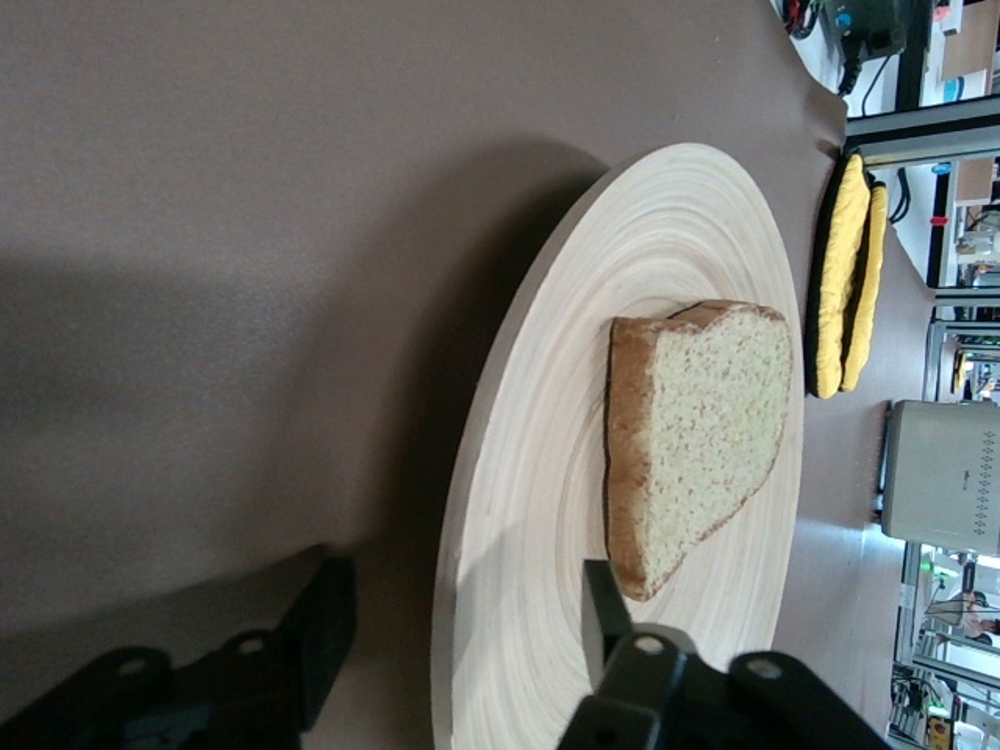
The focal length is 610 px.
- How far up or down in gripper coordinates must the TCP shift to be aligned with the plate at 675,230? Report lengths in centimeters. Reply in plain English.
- For the arm to point straight at the plate at 675,230, its up/down shift in gripper coordinates is 11.6 cm up.
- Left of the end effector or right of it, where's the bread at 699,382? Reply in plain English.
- Relative to my fingers, the bread at 699,382 is on my right.
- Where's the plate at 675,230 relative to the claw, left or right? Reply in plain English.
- With respect to the fingers, the plate at 675,230 is located on the right.
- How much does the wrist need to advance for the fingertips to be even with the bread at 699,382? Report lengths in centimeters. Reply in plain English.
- Ignoring sideways offset, the bread at 699,382 is ahead of the fingertips along the tool axis by 10.3 cm.
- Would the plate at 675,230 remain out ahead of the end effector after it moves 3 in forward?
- Yes
